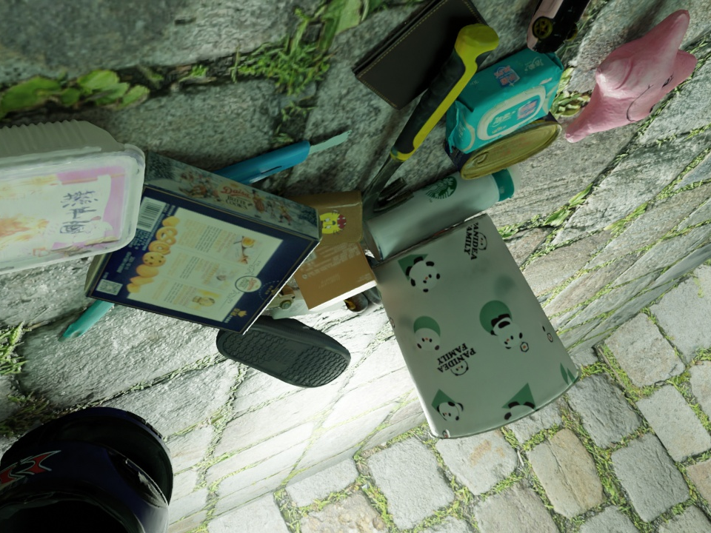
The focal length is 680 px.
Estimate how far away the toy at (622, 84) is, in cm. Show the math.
Opposite edges: (565, 138), (689, 19)
True size across the line of sight ≈ 21.6 cm
Size in pixels = √((689 - 565)² + (138 - 19)²) = 172 px
Depth = focal length × true size / size in pixels = 680 × 21.6 / 172 = 85.4 cm
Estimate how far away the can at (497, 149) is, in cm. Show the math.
Opposite edges: (450, 159), (561, 129)
True size across the line of sight ≈ 14.3 cm
Size in pixels = √((561 - 450)² + (159 - 129)²) = 115 px
Depth = focal length × true size / size in pixels = 680 × 14.3 / 115 = 84.6 cm
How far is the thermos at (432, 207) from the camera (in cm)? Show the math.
Opposite edges: (366, 242), (517, 167)
True size across the line of sight ≈ 22.9 cm
Size in pixels = √((517 - 366)² + (242 - 167)²) = 169 px
Depth = focal length × true size / size in pixels = 680 × 22.9 / 169 = 92.1 cm
